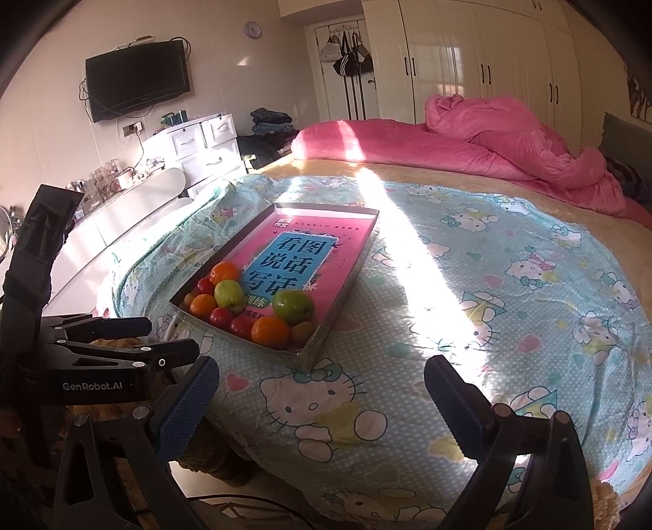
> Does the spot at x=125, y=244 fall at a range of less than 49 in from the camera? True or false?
True
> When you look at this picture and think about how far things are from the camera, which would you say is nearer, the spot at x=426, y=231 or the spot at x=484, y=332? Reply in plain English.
Between the spot at x=426, y=231 and the spot at x=484, y=332, the lens is nearest to the spot at x=484, y=332.
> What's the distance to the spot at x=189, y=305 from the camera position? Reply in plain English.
From the lens, the spot at x=189, y=305 is about 12.6 in away.
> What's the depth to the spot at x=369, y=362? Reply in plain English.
The camera sees the spot at x=369, y=362 at a depth of 9.8 in.
